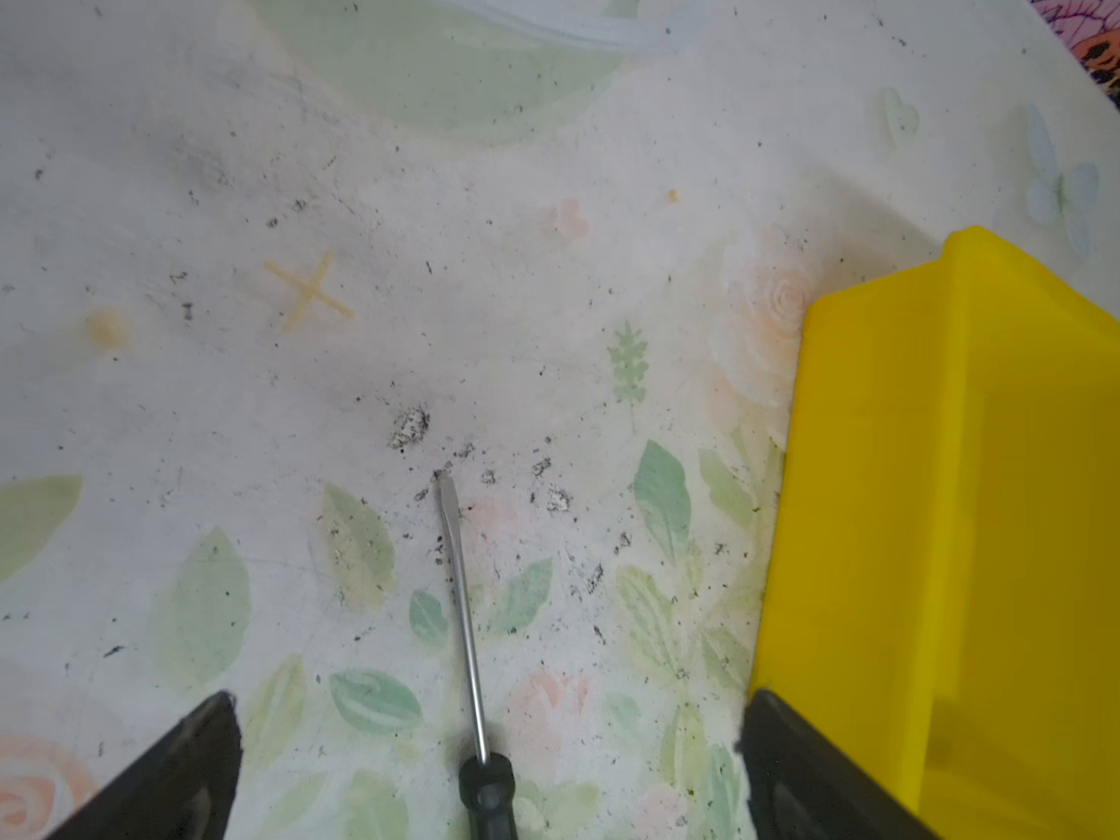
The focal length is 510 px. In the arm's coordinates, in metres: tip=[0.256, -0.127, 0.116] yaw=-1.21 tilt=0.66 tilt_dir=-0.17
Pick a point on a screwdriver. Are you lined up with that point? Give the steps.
Screwdriver: pixel (467, 641)
Spot straight below the gripper: (389, 608)
Gap right in the image ~ 0.030 m
Gap up in the image ~ -0.014 m
Image right, in the arm's axes = (cos(yaw), sin(yaw)) = (cos(-1.21), sin(-1.21)) = (0.353, -0.936)
Image up, in the arm's axes = (-sin(yaw), cos(yaw)) = (0.936, 0.353)
Move = gap right * image right + gap up * image up = 0.030 * (0.353, -0.936) + (-0.014) * (0.936, 0.353) = (-0.003, -0.033) m
Goal = tip + move = (0.256, -0.127) + (-0.003, -0.033) = (0.253, -0.160) m
Distance to move = sqrt((-0.003)**2 + (-0.033)**2) = 0.033 m
Lined up (within 0.02 m)? 0.033 >= 0.02, so no
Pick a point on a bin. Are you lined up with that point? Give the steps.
Bin: pixel (969, 547)
Spot straight below the gripper: (389, 608)
Gap right in the image ~ 0.355 m
Gap up in the image ~ 0.004 m
Image right, in the arm's axes = (cos(yaw), sin(yaw)) = (cos(-1.21), sin(-1.21)) = (0.353, -0.936)
Image up, in the arm's axes = (-sin(yaw), cos(yaw)) = (0.936, 0.353)
Move = gap right * image right + gap up * image up = 0.355 * (0.353, -0.936) + 0.004 * (0.936, 0.353) = (0.129, -0.331) m
Goal = tip + move = (0.256, -0.127) + (0.129, -0.331) = (0.385, -0.458) m
Distance to move = sqrt(0.129**2 + (-0.331)**2) = 0.355 m
Lined up (within 0.02 m)? 0.355 >= 0.02, so no
